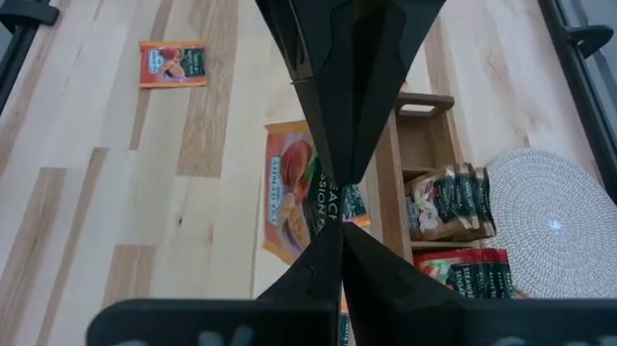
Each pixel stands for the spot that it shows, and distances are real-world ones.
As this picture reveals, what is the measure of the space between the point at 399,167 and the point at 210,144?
20.5 centimetres

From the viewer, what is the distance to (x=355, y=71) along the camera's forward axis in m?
0.096

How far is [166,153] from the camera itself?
0.344m

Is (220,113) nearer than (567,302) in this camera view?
No

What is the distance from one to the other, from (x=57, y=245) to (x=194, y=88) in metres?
0.213

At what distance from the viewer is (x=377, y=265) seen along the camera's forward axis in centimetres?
7.2

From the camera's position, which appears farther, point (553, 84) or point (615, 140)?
point (553, 84)

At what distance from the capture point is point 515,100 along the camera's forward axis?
1.476ft

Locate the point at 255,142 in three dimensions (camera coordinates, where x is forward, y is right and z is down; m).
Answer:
(0.365, -0.061, -0.034)

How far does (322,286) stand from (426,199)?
0.282 m

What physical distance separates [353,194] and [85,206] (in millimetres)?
272

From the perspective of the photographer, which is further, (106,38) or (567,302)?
(106,38)

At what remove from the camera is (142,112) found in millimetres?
359

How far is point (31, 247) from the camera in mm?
291

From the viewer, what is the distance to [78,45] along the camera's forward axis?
1.242 ft

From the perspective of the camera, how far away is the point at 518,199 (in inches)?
14.92

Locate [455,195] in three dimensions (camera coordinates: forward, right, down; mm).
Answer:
(301, 138, 21)
